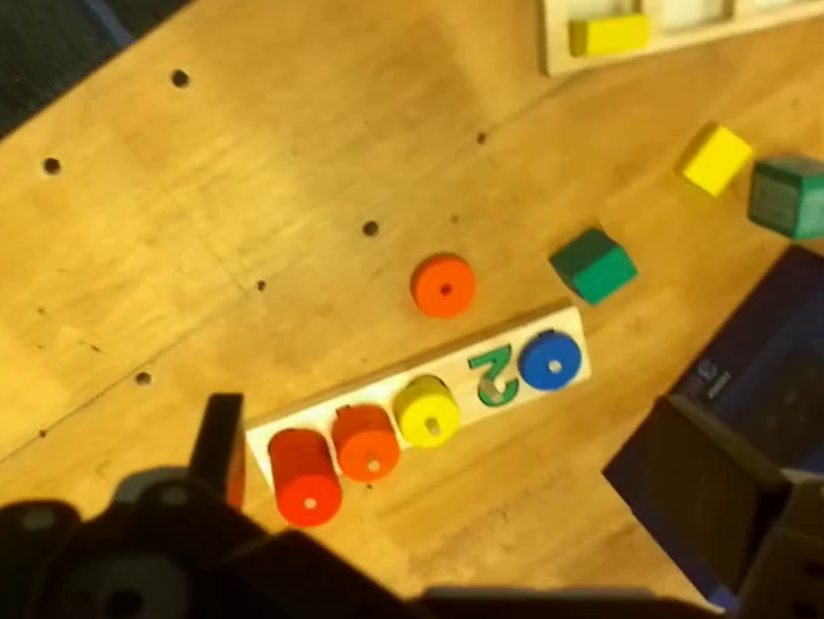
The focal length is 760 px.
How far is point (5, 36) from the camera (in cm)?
117.9
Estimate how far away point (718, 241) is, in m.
0.463
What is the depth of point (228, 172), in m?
0.405
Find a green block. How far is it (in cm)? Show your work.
Location: (597, 268)
Opposite edges: (566, 286), (621, 245)
Span in pixels = sqrt((621 - 566)^2 + (286 - 245)^2) = 69 px
Real span: about 3.7 cm
Depth = focal length * real span / span in pixels = 760 * 3.7 / 69 = 40.8 cm
